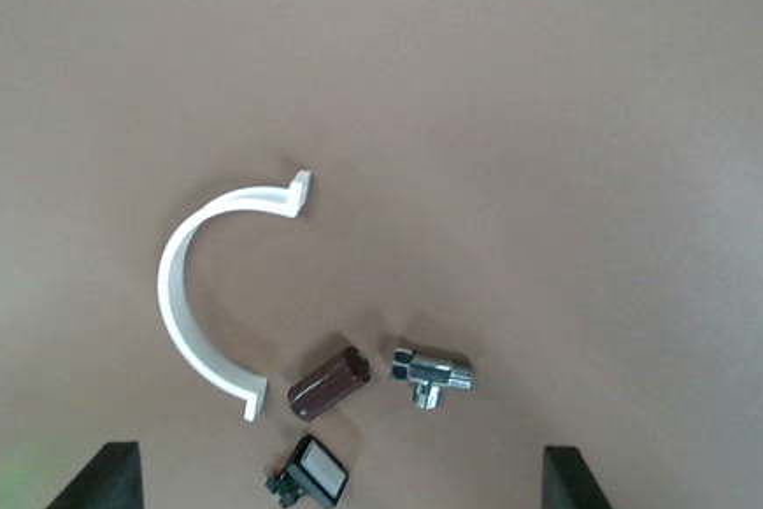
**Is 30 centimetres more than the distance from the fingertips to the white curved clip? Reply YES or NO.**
NO

